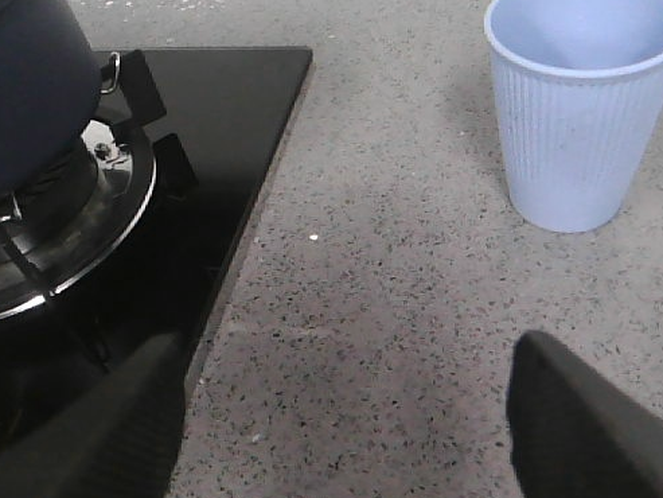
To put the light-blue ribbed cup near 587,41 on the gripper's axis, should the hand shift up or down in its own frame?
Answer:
up
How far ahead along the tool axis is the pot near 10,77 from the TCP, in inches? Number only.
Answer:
7.5
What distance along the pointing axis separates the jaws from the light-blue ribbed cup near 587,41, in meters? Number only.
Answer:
0.201
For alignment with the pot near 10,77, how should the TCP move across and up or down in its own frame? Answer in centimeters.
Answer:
left: 14.6, then up: 2.0
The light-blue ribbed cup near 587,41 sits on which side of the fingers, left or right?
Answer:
right
